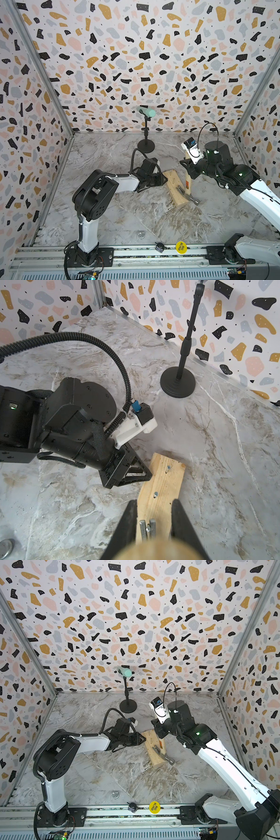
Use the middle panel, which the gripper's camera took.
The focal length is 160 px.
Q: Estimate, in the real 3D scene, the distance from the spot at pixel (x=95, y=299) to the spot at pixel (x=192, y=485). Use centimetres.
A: 82.6 centimetres or so.
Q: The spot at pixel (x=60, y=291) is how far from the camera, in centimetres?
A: I'd estimate 63.7 centimetres.
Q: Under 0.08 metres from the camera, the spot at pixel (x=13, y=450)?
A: no
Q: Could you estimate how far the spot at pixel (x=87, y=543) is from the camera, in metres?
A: I'd estimate 0.329 metres.
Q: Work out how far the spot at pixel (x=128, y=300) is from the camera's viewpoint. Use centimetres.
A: About 64.8 centimetres from the camera.
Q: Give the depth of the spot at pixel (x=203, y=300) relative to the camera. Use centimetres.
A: 45.1 centimetres or so.
